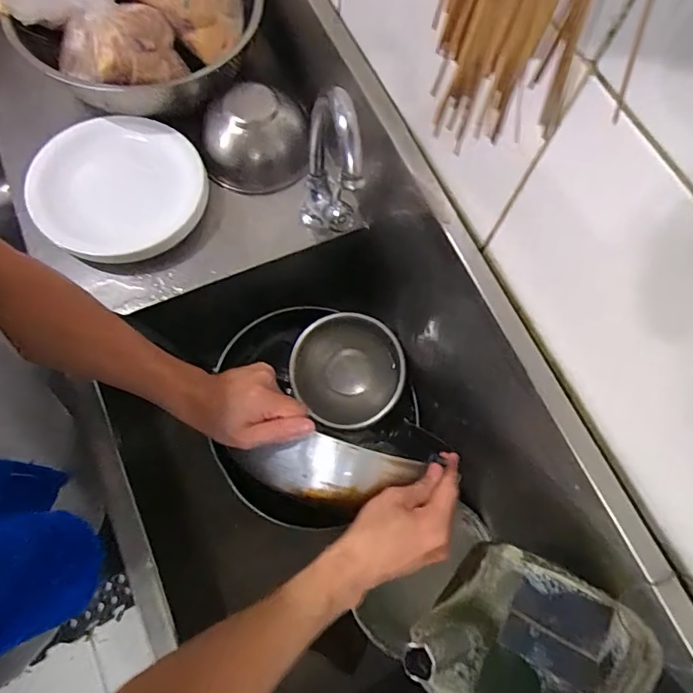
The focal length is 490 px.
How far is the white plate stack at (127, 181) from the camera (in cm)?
56.2
